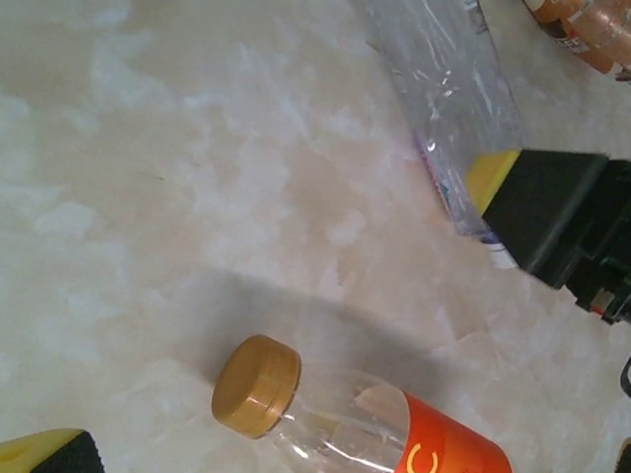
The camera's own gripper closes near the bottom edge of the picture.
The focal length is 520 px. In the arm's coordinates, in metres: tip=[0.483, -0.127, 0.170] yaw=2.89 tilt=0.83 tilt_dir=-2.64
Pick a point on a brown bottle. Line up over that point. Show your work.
Brown bottle: at (593, 7)
Spot straight below the gripper: (126, 373)
Gap right in the image ≈ 0.271 m
Gap up in the image ≈ 0.228 m
Image right, in the arm's axes = (cos(yaw), sin(yaw)) = (cos(2.89), sin(2.89)) = (-0.969, 0.249)
Image up, in the arm's axes = (-sin(yaw), cos(yaw)) = (-0.249, -0.969)
Move = gap right · image right + gap up · image up = 0.271 · (-0.969, 0.249) + 0.228 · (-0.249, -0.969) = (-0.319, -0.153) m
New position = tip + move = (0.483, -0.127) + (-0.319, -0.153) = (0.164, -0.280) m
Length of the move = √((-0.319)² + (-0.153)²) = 0.354 m
Lined up already (within 0.02 m)? 0.354 ≥ 0.02, so no
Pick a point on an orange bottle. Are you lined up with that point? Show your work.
Orange bottle: at (389, 457)
Spot straight below the gripper: (126, 373)
Gap right in the image ≈ 0.093 m
Gap up in the image ≈ -0.037 m
Image right, in the arm's axes = (cos(yaw), sin(yaw)) = (cos(2.89), sin(2.89)) = (-0.969, 0.249)
Image up, in the arm's axes = (-sin(yaw), cos(yaw)) = (-0.249, -0.969)
Move = gap right · image right + gap up · image up = 0.093 · (-0.969, 0.249) + (-0.037) · (-0.249, -0.969) = (-0.081, 0.059) m
New position = tip + move = (0.483, -0.127) + (-0.081, 0.059) = (0.402, -0.068) m
Length of the move = √((-0.081)² + 0.059²) = 0.100 m
Lined up (within 0.02 m)? 0.100 ≥ 0.02, so no
